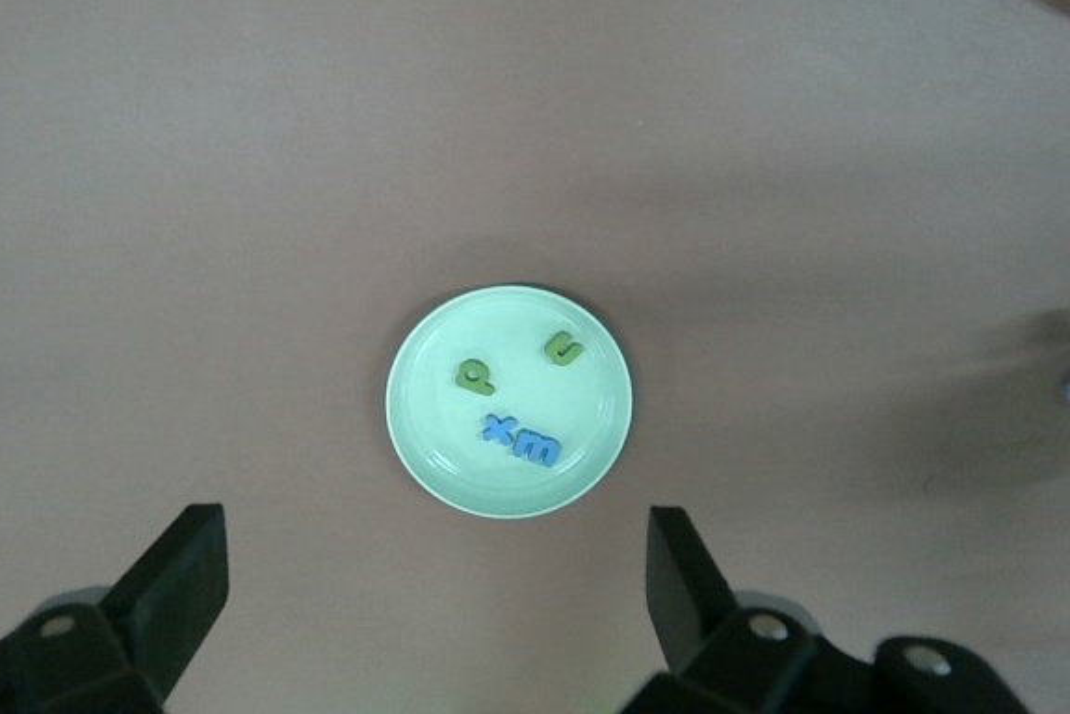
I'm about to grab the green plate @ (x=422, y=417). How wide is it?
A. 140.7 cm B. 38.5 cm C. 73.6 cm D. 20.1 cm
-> D. 20.1 cm
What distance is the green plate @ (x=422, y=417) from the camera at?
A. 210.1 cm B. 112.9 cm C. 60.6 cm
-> C. 60.6 cm
